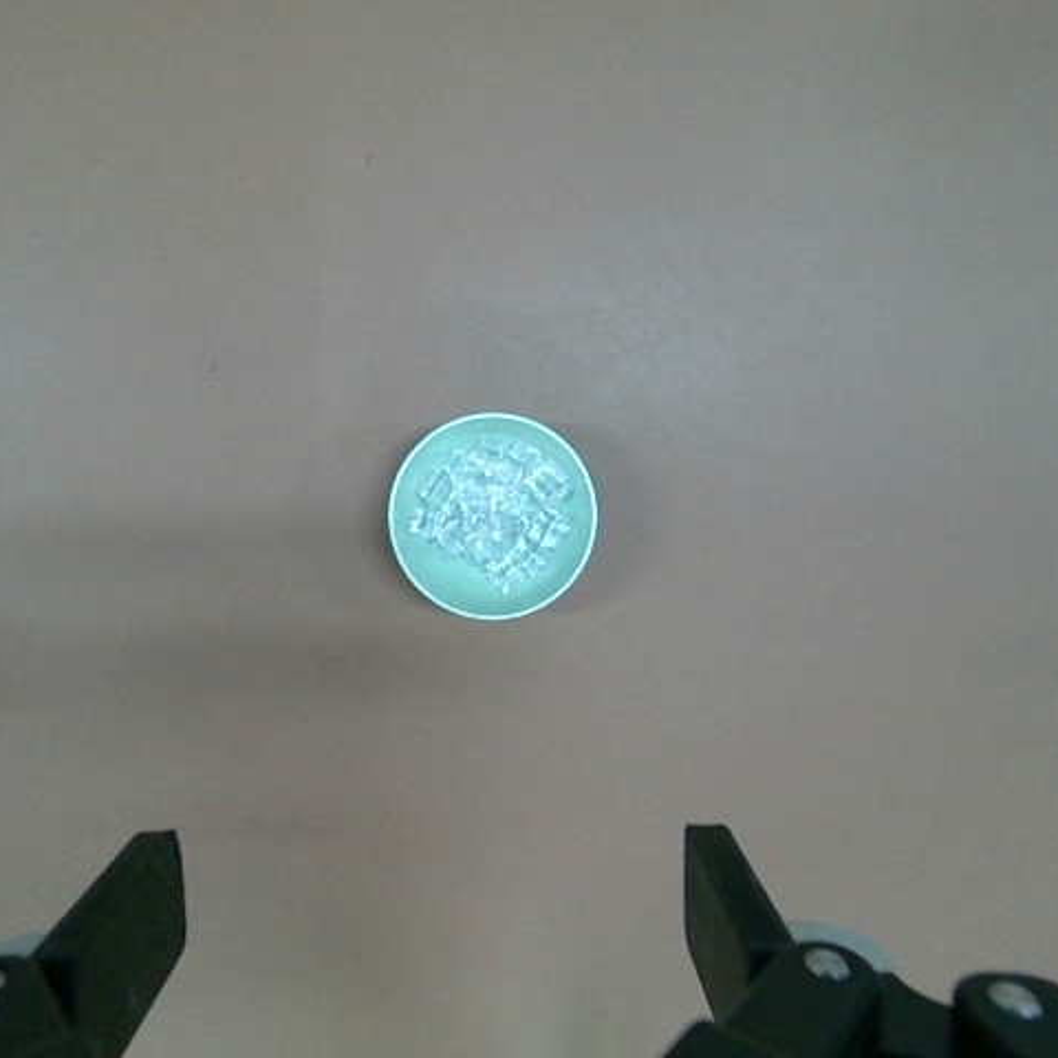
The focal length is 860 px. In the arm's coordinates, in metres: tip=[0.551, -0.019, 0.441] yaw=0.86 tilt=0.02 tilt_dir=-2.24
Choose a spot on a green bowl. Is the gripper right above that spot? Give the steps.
Green bowl: pixel (448, 583)
Where the gripper would land: (477, 548)
Offset right in the picture ≈ -0.019 m
Offset up in the picture ≈ -0.022 m
Picture right, in the arm's axes = (cos(yaw), sin(yaw)) = (cos(0.86), sin(0.86)) = (0.652, 0.758)
Picture up, in the arm's axes = (-sin(yaw), cos(yaw)) = (-0.758, 0.652)
Move = offset right × picture right + offset up × picture up = -0.019 × (0.652, 0.758) + (-0.022) × (-0.758, 0.652) = (0.004, -0.029) m
Goal = tip + move = (0.551, -0.019) + (0.004, -0.029) = (0.555, -0.048) m
Length of the move = √(0.004² + (-0.029)²) = 0.029 m
Lined up (within 0.02 m)? 0.029 ≥ 0.02, so no
